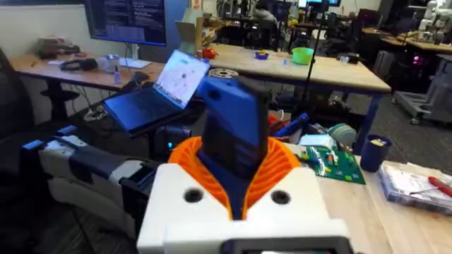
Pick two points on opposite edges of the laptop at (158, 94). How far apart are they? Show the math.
Real span ≈ 41.5 cm
Endpoints: (118, 124), (203, 63)
Span in the image = sqrt((203 - 118)^2 + (124 - 63)^2) = 105 px
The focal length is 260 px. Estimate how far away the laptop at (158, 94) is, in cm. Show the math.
Depth = focal length * real span / span in the image = 260 * 41.5 / 105 = 102.8 cm
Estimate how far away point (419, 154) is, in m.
2.632
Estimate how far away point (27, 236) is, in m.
1.443
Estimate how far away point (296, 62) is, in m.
2.506
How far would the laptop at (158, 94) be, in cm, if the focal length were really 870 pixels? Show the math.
Depth = focal length * real span / span in the image = 870 * 41.5 / 105 = 343.9 cm
